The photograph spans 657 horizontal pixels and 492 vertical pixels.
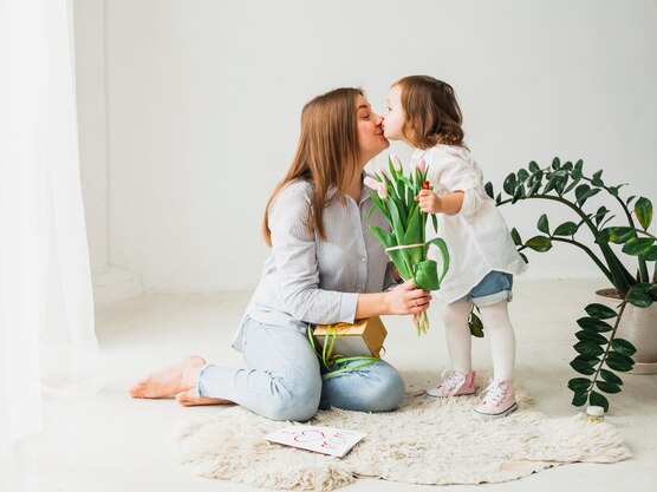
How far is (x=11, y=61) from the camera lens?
204cm

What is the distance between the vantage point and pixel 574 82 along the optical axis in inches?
177

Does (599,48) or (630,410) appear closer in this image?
(630,410)

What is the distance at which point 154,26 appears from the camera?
4165 mm

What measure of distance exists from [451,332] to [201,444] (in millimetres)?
813

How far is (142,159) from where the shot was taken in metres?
4.24

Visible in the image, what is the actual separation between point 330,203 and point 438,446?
0.74 metres

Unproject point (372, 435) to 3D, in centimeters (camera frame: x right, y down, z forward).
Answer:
(11, 47, 213)

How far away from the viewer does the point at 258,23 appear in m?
4.25

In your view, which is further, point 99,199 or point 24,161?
point 99,199

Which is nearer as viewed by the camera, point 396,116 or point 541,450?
point 541,450

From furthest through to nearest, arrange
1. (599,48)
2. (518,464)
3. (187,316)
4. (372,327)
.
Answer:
(599,48), (187,316), (372,327), (518,464)

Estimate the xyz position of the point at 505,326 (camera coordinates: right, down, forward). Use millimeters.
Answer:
(484, 220, 2378)

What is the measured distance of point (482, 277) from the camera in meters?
2.36

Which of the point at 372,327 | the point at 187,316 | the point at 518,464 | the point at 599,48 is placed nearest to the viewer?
the point at 518,464

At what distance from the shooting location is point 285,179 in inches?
97.4

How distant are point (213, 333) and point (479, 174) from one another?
1.47m

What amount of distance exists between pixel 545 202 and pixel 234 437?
9.40 ft

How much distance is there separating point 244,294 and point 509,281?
210 cm

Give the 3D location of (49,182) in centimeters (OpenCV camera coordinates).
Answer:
(-80, -18, 249)

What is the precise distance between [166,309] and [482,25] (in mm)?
2127

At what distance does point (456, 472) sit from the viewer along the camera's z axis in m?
1.91

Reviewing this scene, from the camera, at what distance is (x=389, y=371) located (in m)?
2.36
